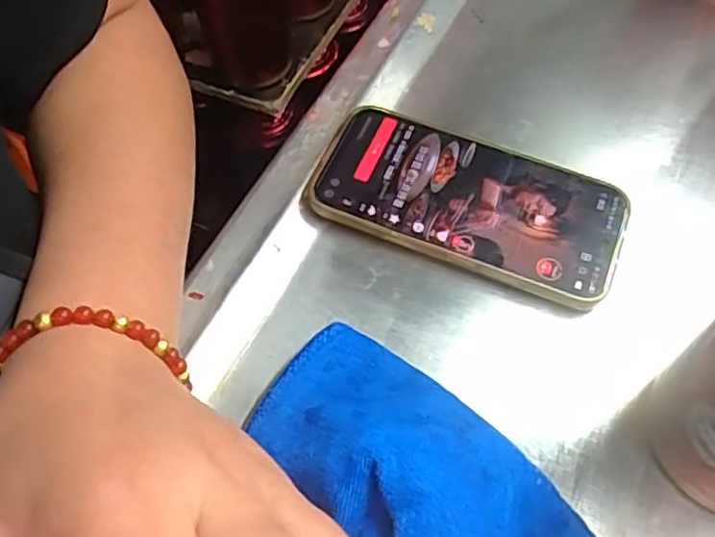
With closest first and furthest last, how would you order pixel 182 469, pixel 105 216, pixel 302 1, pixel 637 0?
pixel 182 469 < pixel 105 216 < pixel 637 0 < pixel 302 1

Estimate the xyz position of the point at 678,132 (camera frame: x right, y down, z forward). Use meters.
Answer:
(0.185, -0.079, 0.377)

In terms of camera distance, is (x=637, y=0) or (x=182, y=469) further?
(x=637, y=0)

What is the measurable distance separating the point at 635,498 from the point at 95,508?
0.232 m

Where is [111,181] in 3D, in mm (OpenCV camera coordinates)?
(-96, -34, 256)

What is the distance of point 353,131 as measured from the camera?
0.357 m

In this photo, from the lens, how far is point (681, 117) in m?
0.381

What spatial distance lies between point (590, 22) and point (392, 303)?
0.236 metres

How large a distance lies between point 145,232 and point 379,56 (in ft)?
0.683

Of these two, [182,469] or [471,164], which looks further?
[471,164]

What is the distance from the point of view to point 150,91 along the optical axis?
30.2 centimetres

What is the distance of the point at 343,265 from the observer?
1.087ft

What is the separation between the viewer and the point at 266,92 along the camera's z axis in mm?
594

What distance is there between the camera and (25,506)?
0.475 ft

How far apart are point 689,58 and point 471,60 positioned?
0.143 m

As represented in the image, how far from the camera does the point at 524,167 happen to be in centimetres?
35.1

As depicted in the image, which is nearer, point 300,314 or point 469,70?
point 300,314

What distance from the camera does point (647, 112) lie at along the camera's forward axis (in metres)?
0.382

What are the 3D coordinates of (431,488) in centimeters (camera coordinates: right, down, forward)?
(2.4, 7.3, 21.6)

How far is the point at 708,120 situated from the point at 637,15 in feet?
0.311

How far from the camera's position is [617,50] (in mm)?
409

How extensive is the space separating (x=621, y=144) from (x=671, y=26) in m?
0.107

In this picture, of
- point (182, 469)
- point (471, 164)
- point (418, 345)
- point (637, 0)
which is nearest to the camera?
point (182, 469)
